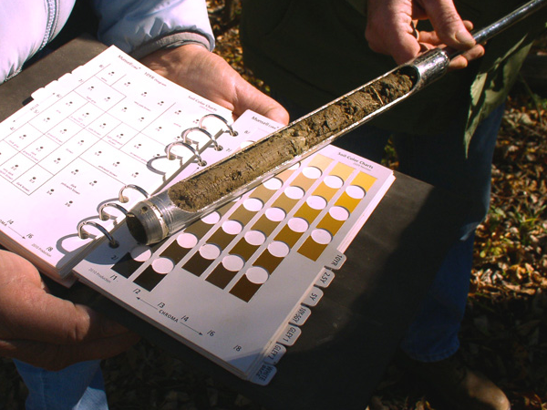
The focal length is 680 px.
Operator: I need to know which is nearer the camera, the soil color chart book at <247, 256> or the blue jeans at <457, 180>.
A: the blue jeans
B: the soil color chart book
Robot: B
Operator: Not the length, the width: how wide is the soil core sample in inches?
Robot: 1 in
